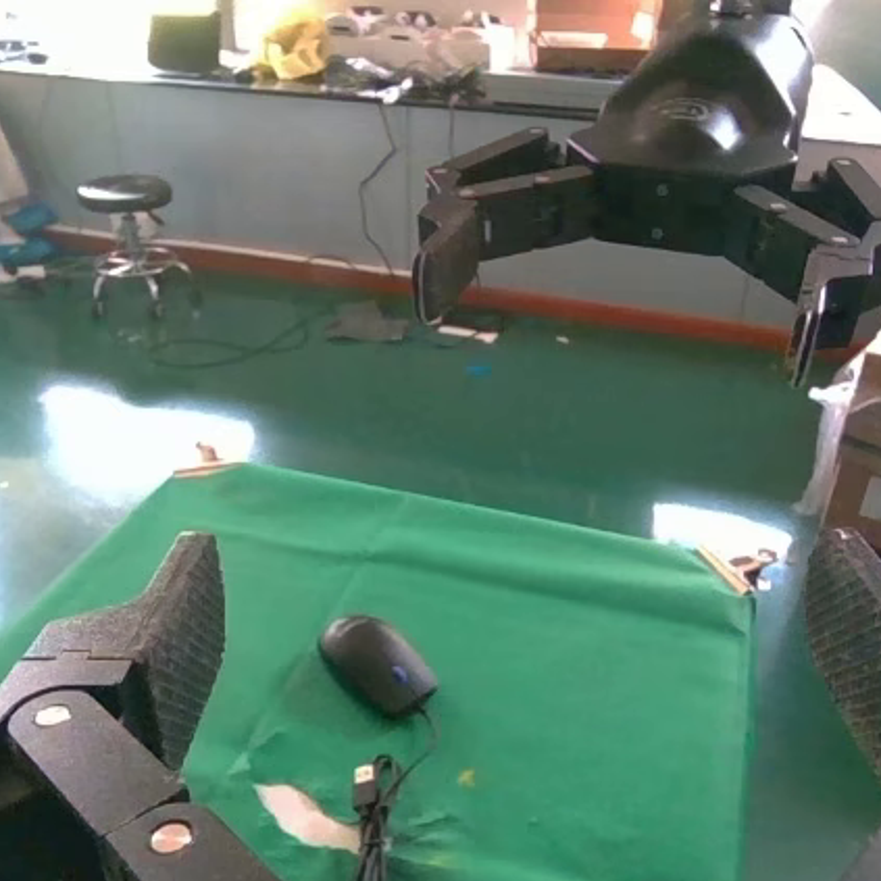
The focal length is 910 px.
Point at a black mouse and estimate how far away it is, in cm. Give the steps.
Location: (378, 663)
Endpoints: (332, 621), (420, 710)
Size in pixels = sqrt((420 - 332)**2 + (710 - 621)**2) = 125 px
Actual size ~ 9.6 cm
Distance from the camera = focal length * actual size / size in pixels = 910 * 9.6 / 125 = 69.9 cm
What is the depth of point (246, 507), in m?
0.867
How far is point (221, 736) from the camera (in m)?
0.637
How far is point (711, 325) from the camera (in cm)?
284.1
